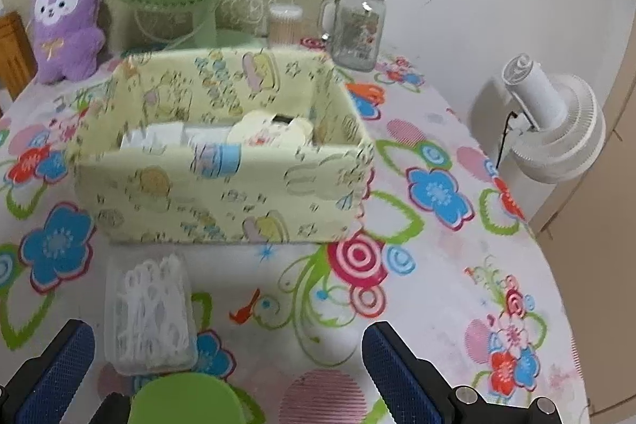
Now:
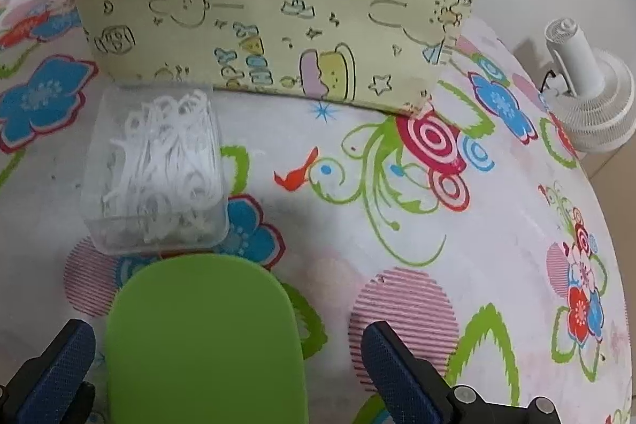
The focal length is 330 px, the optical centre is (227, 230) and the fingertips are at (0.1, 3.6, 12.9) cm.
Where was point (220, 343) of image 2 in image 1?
out of view
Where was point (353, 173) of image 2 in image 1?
[285, 304]
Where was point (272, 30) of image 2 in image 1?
[218, 210]
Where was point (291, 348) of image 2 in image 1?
out of view
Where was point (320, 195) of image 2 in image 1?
[261, 324]
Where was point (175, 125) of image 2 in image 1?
[158, 287]
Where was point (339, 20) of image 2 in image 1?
[265, 197]
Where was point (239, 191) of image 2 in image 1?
[205, 327]
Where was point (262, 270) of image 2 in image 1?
[220, 381]
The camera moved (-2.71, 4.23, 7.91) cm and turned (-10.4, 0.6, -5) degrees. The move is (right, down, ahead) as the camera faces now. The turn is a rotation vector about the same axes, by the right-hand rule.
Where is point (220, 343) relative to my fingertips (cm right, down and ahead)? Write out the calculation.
Same point in image 1: out of view, so can't triangulate
Estimated depth ≈ 11.4 cm
Right of the camera = (x - centre x) × depth / focal length = (220 - 227) × 11.4 / 330 = -0.2 cm
Down from the camera = (y - centre y) × depth / focal length = (343 - 230) × 11.4 / 330 = 3.9 cm
From the fingertips = (right, down, depth) - fingertips = (-0.2, 3.9, 11.4) - (0.1, 3.6, 12.9) = (-0.3, 0.3, -1.5) cm
Between the fingers? yes
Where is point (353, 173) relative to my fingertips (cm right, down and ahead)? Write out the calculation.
Same point in image 1: (285, 304)
Lens distortion: too large to triangulate
Estimated depth ≈ 15.7 cm
Right of the camera ≈ 6.4 cm
Down from the camera ≈ -2.9 cm
From the fingertips = (right, down, depth) - fingertips = (6.4, -2.9, 15.7) - (0.1, 3.6, 12.9) = (6.3, -6.5, 2.8) cm
Between the fingers? no
